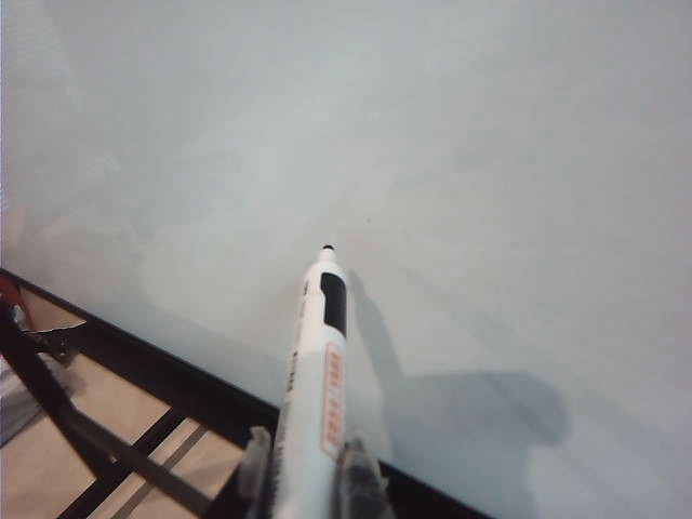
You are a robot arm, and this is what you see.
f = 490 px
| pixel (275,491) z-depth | 8.9 centimetres |
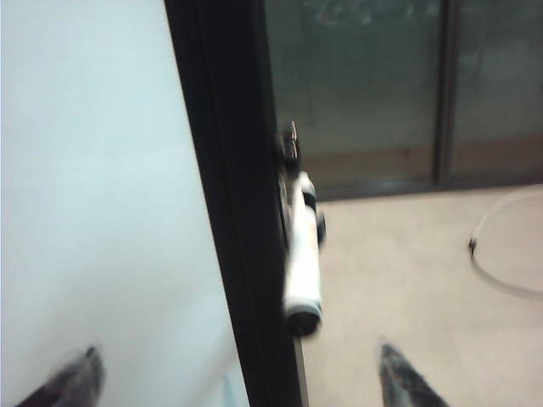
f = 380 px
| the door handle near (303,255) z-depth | 18.0 centimetres |
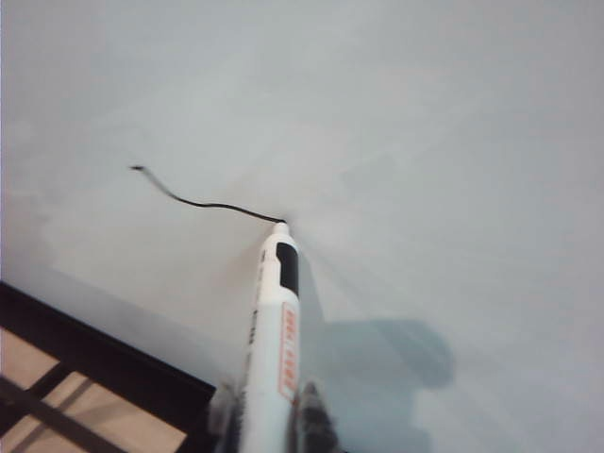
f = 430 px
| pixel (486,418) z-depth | 22.2 centimetres |
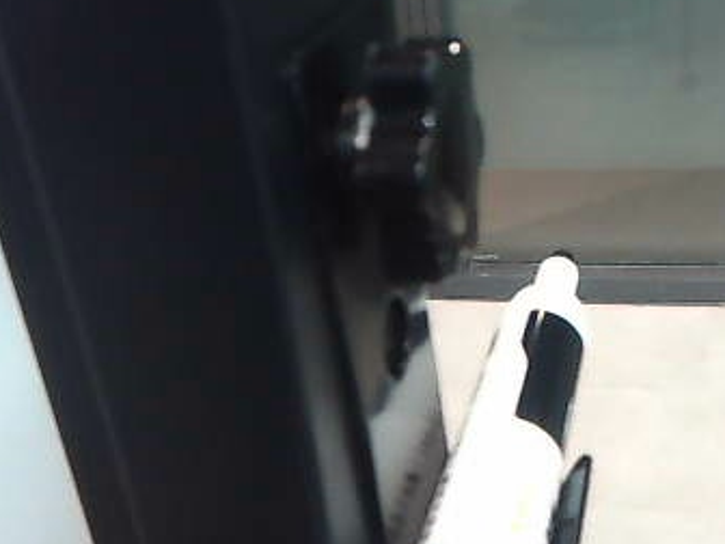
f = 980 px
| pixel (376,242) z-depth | 9.3 centimetres |
